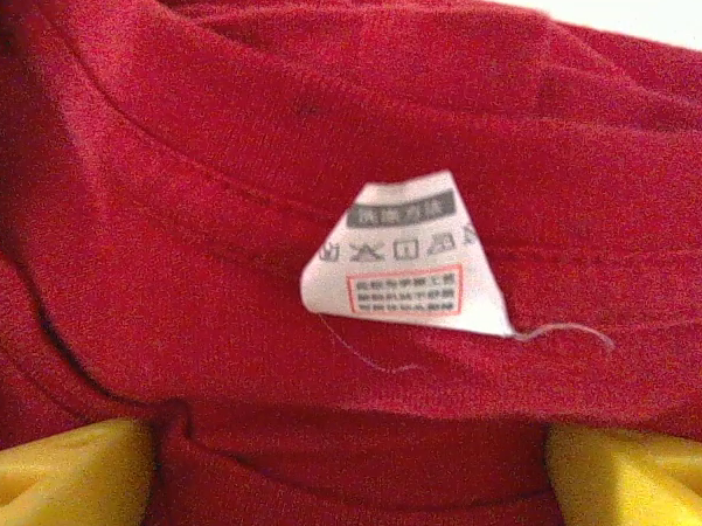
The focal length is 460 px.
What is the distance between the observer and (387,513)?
9.3cm

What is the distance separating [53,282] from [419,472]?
8.3 centimetres

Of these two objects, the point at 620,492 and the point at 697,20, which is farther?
the point at 697,20

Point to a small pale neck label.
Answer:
(401,260)

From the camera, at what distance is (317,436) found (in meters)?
0.091

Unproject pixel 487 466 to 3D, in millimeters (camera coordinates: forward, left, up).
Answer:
(96, -29, -43)

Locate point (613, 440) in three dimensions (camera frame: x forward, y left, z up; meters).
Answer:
(0.077, -0.044, -0.030)

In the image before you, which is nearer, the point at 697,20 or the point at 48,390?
the point at 48,390

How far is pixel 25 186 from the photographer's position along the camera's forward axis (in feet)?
0.298

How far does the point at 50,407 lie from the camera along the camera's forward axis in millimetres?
87

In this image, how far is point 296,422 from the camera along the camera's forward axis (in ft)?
0.300

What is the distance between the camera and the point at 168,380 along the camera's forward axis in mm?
84

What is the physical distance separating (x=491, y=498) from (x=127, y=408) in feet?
0.251

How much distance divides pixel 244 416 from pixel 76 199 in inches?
2.13

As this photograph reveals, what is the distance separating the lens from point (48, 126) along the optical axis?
0.295 ft

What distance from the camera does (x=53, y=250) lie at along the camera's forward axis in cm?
8.9
